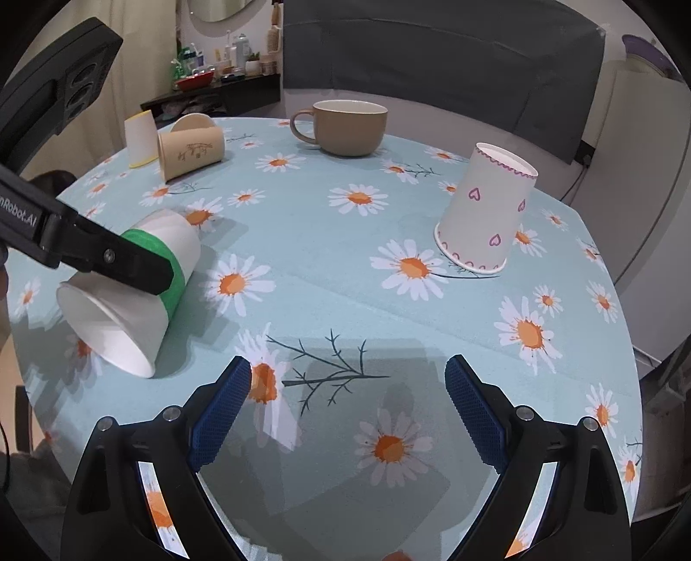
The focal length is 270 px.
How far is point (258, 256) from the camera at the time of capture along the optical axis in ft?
0.627

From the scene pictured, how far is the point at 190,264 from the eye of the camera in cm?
15.4

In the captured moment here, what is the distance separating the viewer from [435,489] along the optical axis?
9.8cm

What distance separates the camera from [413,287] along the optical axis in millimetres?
182

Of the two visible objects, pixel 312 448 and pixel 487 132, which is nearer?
pixel 312 448

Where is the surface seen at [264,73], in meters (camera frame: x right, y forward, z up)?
(-0.328, 0.788, 0.877)

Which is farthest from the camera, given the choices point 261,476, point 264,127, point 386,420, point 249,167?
point 264,127

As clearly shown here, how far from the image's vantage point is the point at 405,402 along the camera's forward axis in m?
0.129

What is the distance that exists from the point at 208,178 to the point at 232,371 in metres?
0.271

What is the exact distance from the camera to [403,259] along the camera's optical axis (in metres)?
0.201

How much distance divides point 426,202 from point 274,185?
0.535 ft

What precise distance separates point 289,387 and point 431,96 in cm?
94.9

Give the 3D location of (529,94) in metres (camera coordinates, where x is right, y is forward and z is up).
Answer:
(0.592, 0.521, 0.617)

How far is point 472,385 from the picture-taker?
0.283ft

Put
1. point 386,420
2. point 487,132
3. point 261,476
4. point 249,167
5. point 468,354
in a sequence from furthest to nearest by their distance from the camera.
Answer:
point 487,132 → point 249,167 → point 468,354 → point 386,420 → point 261,476

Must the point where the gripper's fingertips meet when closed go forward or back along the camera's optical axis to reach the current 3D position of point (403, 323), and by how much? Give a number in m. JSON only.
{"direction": "forward", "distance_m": 0.033}

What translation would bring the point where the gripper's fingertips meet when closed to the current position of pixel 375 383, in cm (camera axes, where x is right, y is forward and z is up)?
(1.5, 0.6, -1.5)

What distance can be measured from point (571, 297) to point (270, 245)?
0.285 metres

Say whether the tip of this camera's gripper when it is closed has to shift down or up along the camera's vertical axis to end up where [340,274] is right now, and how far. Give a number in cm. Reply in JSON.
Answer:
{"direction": "up", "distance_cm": 4.5}

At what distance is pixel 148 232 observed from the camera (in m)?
0.122

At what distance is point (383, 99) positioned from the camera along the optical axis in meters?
0.768

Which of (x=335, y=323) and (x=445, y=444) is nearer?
(x=445, y=444)

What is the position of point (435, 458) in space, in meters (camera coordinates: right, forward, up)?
(0.046, 0.109, -0.087)

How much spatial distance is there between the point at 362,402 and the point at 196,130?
0.349 meters

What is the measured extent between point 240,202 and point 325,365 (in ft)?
0.602

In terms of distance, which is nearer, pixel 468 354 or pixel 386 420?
pixel 386 420

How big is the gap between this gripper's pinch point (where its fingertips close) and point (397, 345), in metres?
0.038
